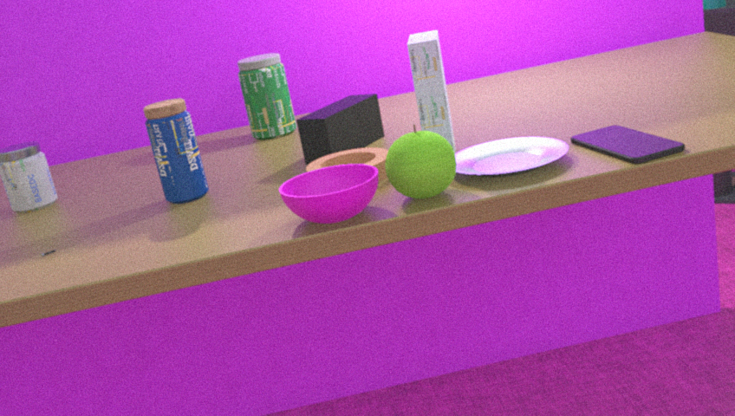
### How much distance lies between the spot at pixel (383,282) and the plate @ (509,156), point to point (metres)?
about 0.75 m

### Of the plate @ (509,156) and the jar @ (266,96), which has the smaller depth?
the plate

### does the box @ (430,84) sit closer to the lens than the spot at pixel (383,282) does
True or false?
true

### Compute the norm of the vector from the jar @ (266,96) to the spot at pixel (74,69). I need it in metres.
about 0.41 m

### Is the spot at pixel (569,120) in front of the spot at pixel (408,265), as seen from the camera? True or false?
true

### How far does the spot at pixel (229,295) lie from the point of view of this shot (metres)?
about 1.76 m

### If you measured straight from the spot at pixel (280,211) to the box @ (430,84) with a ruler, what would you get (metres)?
about 0.25 m

